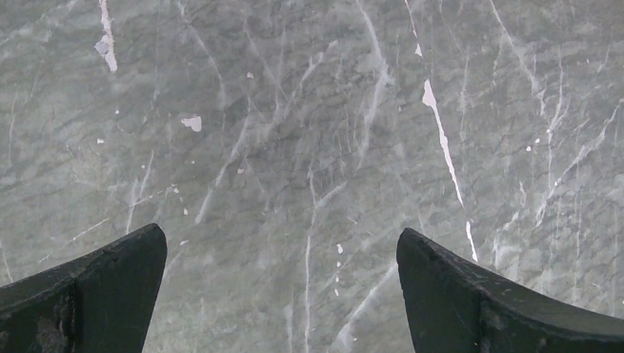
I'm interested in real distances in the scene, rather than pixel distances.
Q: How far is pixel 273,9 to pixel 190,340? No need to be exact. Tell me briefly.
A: Approximately 242mm.
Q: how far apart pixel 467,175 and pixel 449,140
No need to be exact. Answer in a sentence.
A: I get 30mm.
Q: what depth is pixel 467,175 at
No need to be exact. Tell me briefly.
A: About 320mm from the camera.
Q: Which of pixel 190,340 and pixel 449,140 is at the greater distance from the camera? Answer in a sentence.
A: Pixel 449,140 is the more distant one.
